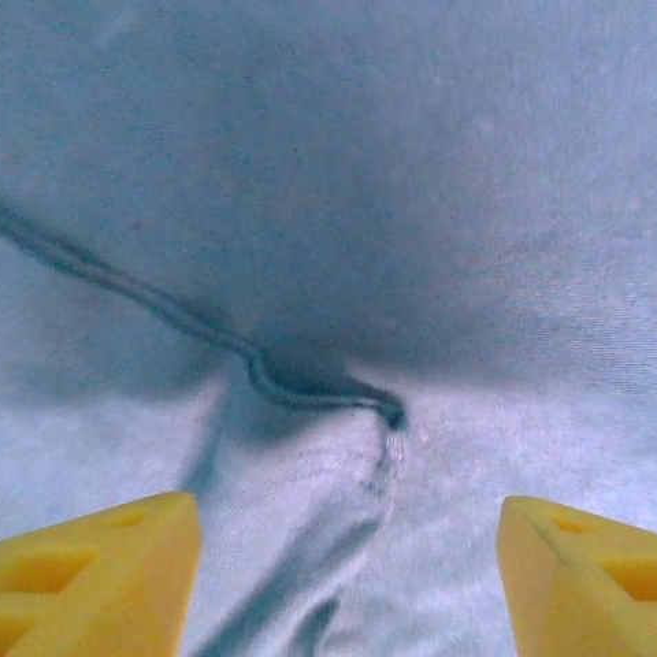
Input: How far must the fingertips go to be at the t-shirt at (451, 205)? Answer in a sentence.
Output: The separation between the fingertips and the t-shirt at (451, 205) measures 72 mm.
